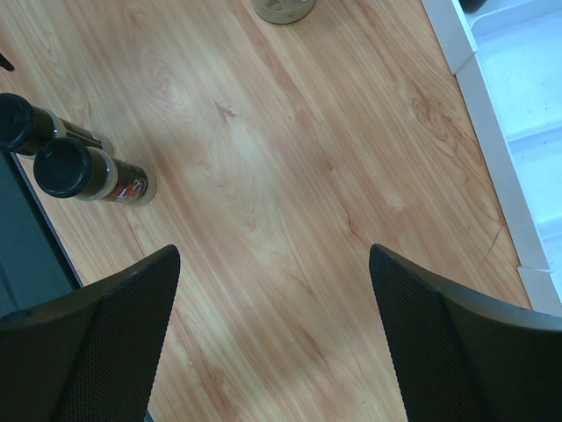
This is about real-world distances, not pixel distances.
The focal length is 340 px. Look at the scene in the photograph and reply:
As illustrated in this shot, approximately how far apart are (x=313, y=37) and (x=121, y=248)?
0.891 feet

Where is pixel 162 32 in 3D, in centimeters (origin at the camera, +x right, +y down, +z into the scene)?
(-11.4, -17.4, 33.3)

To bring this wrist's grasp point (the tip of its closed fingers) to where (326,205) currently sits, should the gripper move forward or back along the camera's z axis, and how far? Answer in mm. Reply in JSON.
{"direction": "forward", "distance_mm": 161}

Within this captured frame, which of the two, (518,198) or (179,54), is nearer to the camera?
(518,198)

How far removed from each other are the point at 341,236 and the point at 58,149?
0.750 ft

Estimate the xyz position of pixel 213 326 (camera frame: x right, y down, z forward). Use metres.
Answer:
(-0.058, 0.108, 0.312)

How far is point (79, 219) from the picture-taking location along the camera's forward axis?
32.9 cm

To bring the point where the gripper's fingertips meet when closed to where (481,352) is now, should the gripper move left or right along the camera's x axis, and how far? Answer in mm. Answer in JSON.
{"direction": "right", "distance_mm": 43}

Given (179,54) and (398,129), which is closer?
(398,129)

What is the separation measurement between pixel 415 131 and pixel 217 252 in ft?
0.70

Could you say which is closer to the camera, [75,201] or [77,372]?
[77,372]

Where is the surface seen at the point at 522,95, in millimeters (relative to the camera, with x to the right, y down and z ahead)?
(217, -101, 297)

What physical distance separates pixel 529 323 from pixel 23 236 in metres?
0.40

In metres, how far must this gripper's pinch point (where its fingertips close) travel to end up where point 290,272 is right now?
0.17

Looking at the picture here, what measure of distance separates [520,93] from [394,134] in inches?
4.48

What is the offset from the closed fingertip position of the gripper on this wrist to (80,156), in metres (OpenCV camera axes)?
(-0.128, -0.055, 0.072)

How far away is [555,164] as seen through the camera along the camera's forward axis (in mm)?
291

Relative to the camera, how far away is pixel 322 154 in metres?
0.31

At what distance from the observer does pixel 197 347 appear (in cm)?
31.3

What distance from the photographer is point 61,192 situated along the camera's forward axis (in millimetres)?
221

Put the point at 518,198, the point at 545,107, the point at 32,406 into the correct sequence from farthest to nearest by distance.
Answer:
the point at 545,107
the point at 518,198
the point at 32,406

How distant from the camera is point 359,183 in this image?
12.17 inches

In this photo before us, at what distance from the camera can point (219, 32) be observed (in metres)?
0.33

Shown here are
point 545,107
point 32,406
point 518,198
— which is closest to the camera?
point 32,406

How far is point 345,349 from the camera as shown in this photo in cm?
30.1

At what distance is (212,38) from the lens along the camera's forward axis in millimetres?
329

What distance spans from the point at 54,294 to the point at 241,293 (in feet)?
0.59
